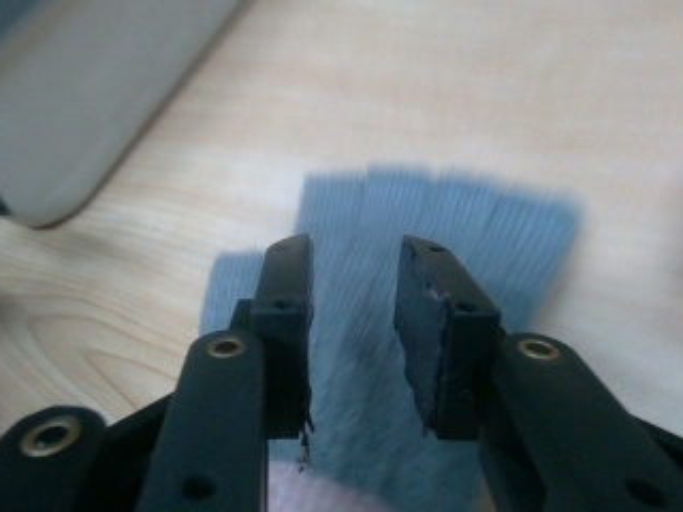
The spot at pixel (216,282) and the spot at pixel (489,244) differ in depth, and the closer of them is the spot at pixel (489,244).
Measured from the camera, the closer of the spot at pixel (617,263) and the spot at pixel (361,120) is the spot at pixel (617,263).
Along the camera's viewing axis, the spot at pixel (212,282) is 16.3 cm out.
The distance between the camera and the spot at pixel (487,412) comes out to 7.4 cm.
